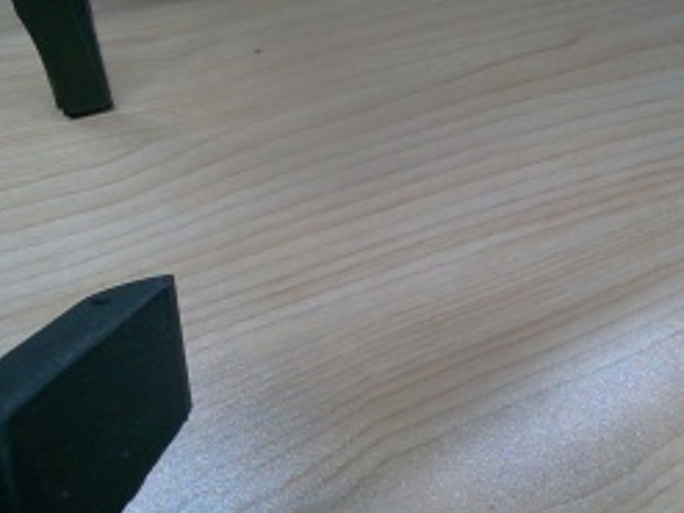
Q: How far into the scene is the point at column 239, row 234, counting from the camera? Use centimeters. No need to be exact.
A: around 23cm
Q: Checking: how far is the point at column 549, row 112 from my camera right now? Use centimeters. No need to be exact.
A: around 27cm
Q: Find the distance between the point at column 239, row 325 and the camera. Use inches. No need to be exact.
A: around 8in
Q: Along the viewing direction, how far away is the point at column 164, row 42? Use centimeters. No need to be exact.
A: around 33cm
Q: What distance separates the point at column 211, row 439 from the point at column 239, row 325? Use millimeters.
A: around 40mm
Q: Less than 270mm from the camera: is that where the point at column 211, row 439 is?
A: yep
